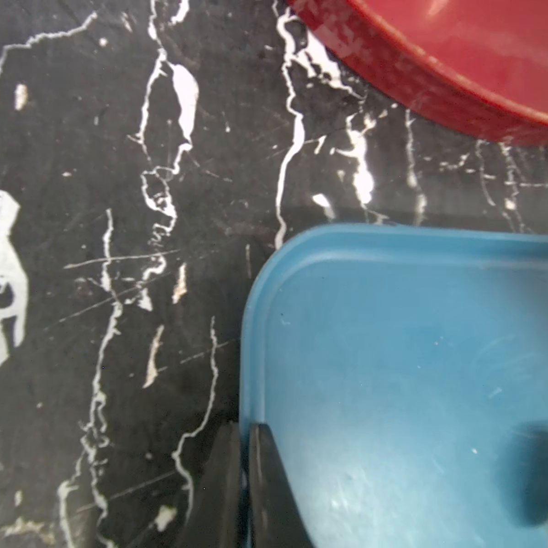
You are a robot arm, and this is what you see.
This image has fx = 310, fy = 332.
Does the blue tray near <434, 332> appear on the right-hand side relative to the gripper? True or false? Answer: true
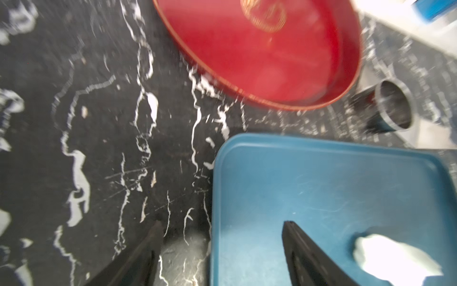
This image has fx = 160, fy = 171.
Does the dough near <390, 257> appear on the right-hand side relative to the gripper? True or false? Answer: true
